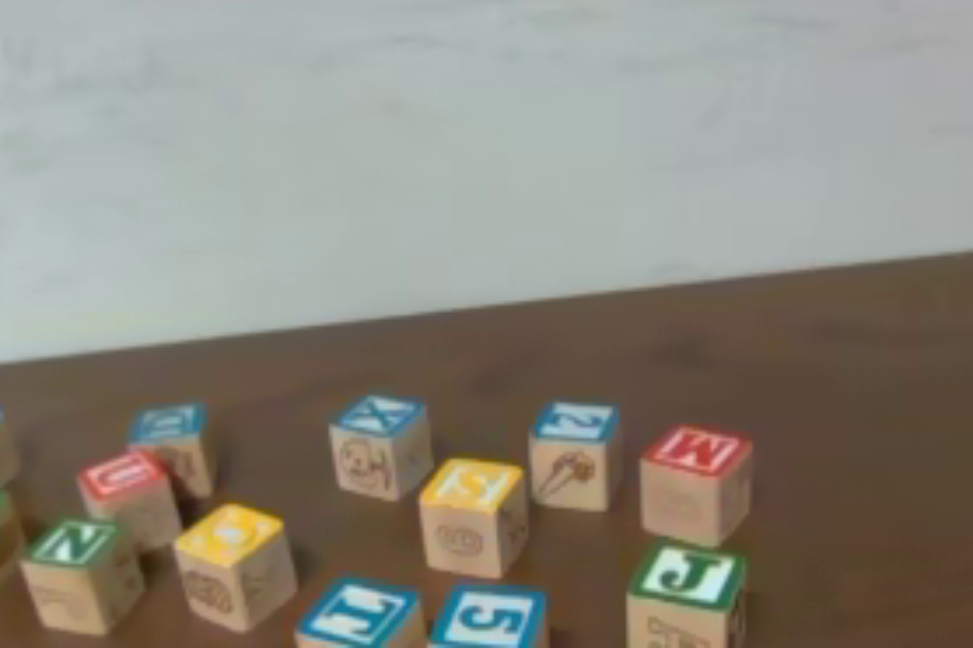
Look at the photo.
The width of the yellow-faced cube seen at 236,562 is 3.9 centimetres.
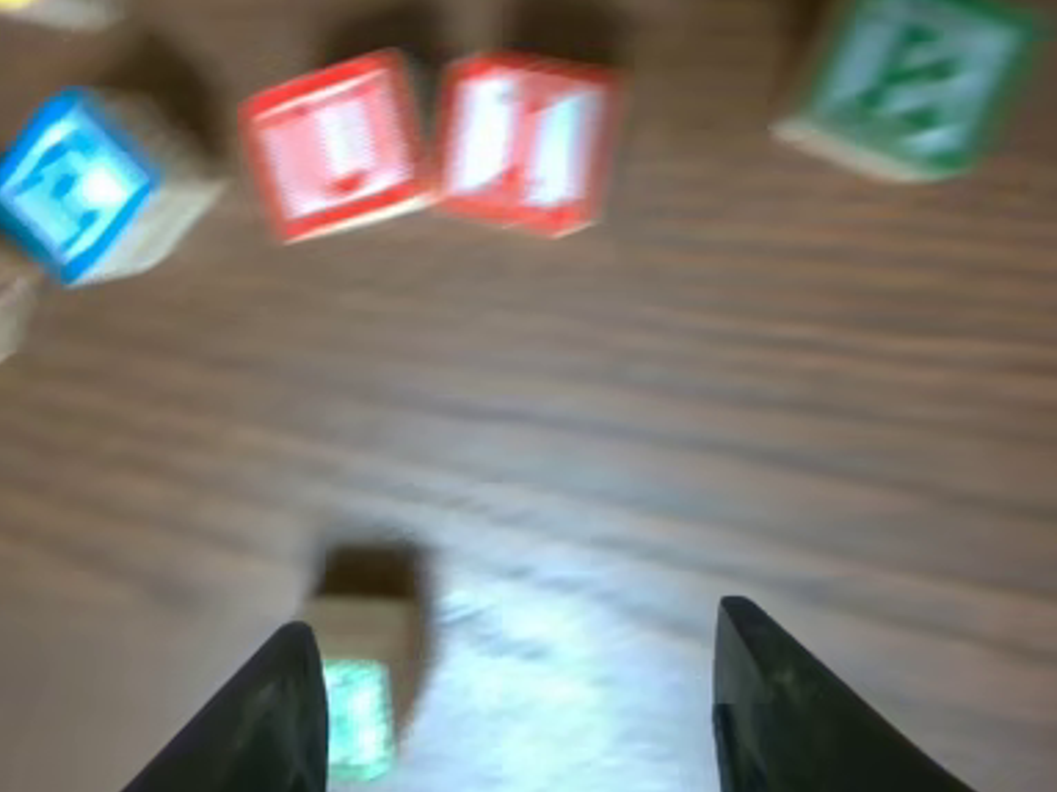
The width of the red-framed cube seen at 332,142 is 3.5 centimetres.
